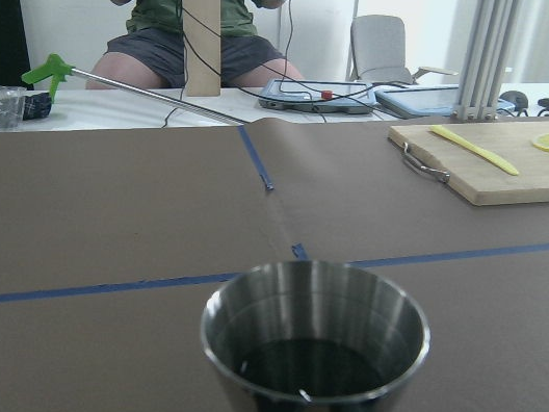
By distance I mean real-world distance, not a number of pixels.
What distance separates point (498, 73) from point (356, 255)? 0.540 metres.
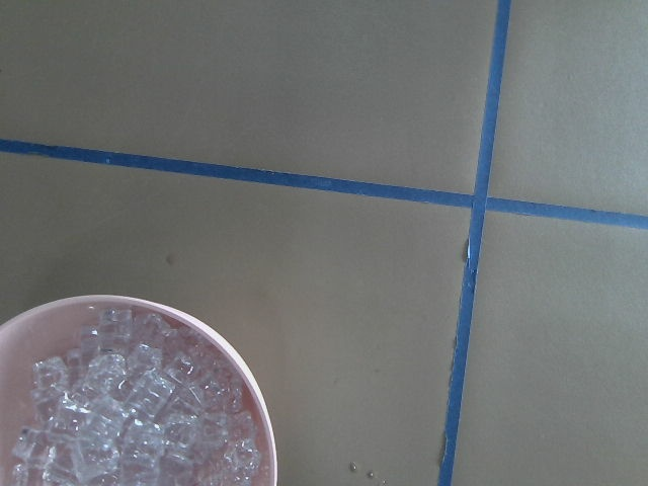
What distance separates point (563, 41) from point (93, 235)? 0.397 metres.
